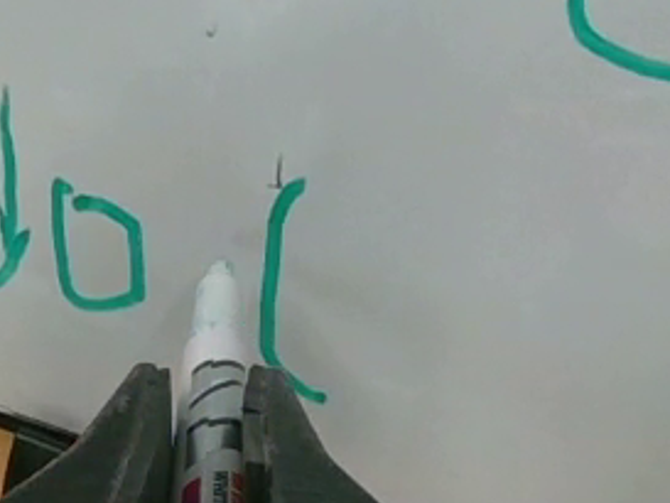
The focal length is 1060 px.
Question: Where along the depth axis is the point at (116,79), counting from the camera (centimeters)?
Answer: Seen from the camera, the point at (116,79) lies at a depth of 20.8 cm.

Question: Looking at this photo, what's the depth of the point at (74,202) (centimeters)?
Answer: From where the picture was taken, the point at (74,202) is about 22.3 cm away.

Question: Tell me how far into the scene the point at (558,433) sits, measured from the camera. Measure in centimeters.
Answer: The camera is separated from the point at (558,433) by 23.5 cm.

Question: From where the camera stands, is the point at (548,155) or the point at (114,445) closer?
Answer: Looking at the point at (548,155) and the point at (114,445), what sits nearer the lens is the point at (114,445).

